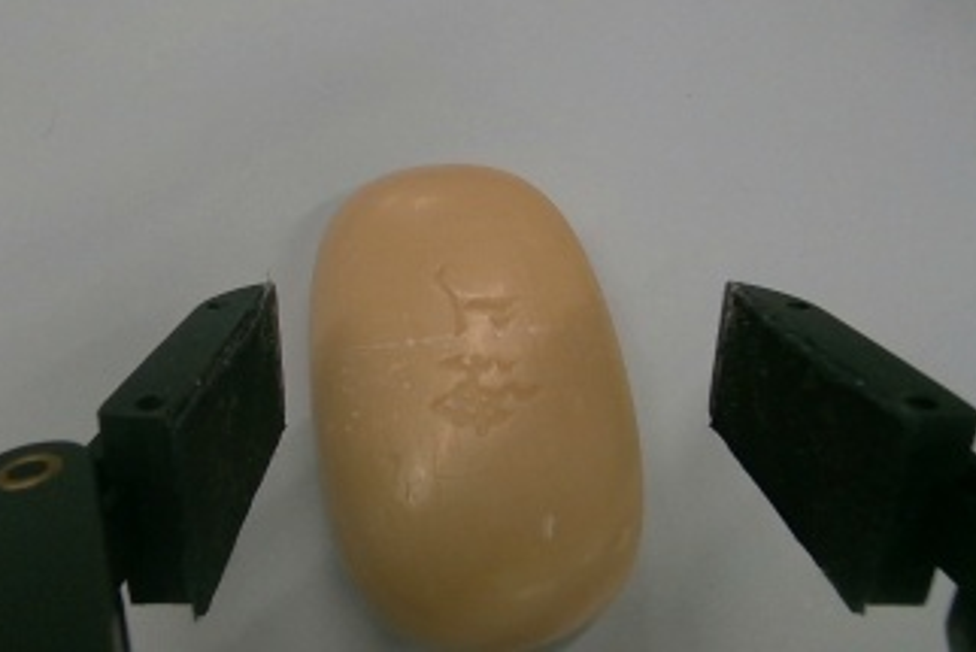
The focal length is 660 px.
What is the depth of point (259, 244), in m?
0.151
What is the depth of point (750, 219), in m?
0.160
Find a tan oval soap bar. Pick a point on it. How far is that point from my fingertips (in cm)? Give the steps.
Where the fingertips would meet: at (483, 332), depth: about 11.4 cm
Tan oval soap bar: at (474, 401), depth: about 11.3 cm
Ahead = object depth - fingertip depth = 11.3 - 11.4 = -0.1 cm
Right of the fingertips: about -0.2 cm
Down from the fingertips: about 1.2 cm
Distance = sqrt(ahead^2 + right^2 + down^2) = sqrt((-0.1)^2 + (-0.2)^2 + 1.2^2) = 1.2 cm
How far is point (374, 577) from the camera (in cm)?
10.6
